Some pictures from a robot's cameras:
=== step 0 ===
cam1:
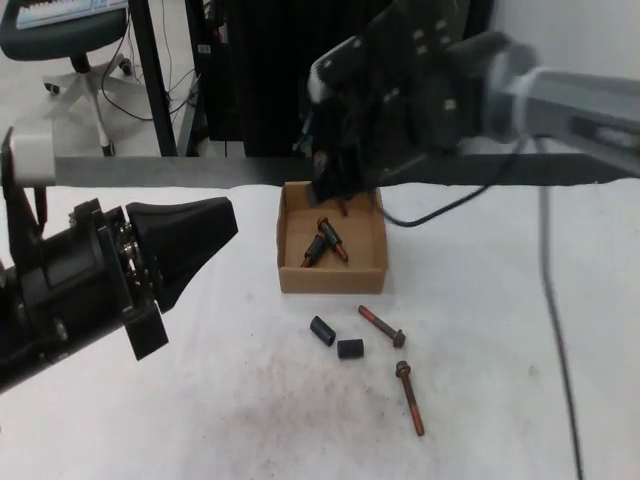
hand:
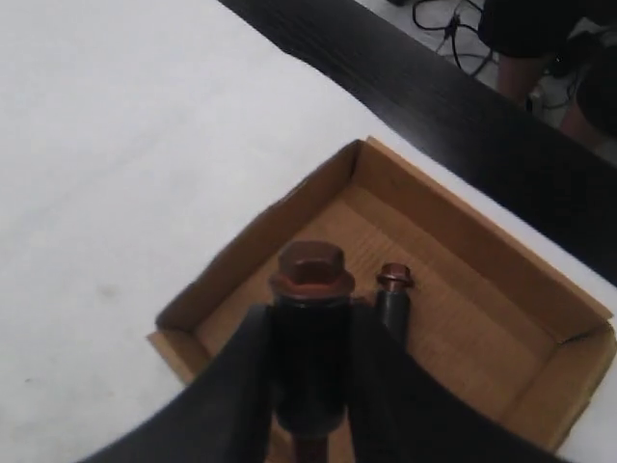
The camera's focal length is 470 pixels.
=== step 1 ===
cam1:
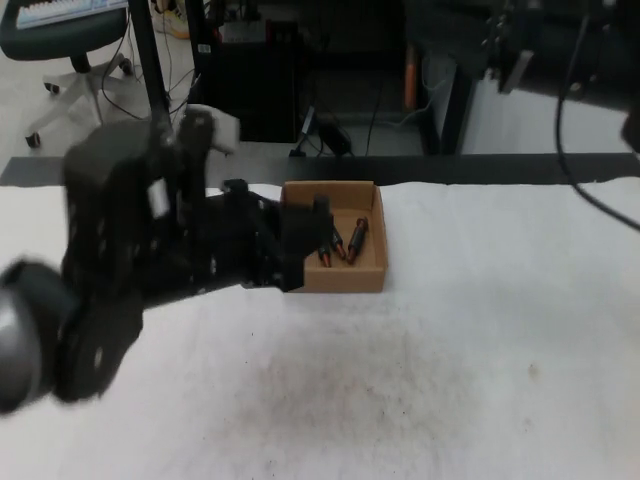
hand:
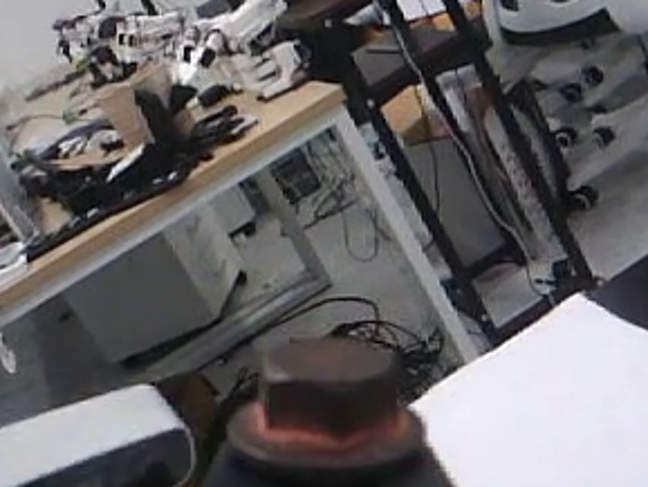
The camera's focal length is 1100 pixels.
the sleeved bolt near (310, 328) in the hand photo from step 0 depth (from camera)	4.0 in
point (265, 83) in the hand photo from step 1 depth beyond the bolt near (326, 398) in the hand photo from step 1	78.5 in
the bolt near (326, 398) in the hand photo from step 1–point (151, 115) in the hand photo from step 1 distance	77.6 in
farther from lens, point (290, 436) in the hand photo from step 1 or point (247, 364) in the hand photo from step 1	point (247, 364) in the hand photo from step 1
